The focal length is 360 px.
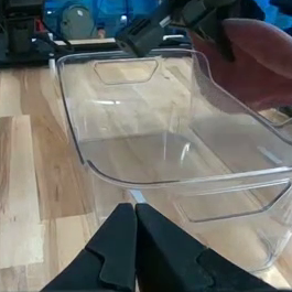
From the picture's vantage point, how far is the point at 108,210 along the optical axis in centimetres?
32.7

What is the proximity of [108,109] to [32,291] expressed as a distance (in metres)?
0.327

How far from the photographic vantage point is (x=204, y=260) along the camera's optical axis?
71mm

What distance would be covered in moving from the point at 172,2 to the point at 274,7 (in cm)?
356.4

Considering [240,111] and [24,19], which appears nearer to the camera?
[240,111]

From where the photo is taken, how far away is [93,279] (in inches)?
2.38

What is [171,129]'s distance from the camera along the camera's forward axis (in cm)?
48.7

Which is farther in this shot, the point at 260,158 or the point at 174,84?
the point at 174,84

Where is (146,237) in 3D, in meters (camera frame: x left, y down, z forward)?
(0.000, 0.022, 0.085)

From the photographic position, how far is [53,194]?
0.348 metres

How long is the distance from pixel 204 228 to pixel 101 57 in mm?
493

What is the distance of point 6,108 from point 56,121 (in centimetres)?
9.3

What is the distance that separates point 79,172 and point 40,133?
105 mm

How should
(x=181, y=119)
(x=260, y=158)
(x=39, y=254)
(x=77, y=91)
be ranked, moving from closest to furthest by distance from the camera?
1. (x=39, y=254)
2. (x=260, y=158)
3. (x=181, y=119)
4. (x=77, y=91)

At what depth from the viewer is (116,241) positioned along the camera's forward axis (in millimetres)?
77

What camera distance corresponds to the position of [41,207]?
33.0cm

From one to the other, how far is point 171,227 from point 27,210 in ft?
0.874

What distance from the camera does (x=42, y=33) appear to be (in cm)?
72.2

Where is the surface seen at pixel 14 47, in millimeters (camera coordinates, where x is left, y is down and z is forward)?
(257, -194, 675)

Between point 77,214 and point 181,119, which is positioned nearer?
point 77,214

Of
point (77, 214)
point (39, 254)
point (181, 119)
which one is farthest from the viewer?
point (181, 119)

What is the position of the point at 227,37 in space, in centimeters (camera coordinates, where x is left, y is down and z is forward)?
(-8.0, -11.0, 37.4)

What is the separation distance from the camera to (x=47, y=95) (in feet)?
1.847
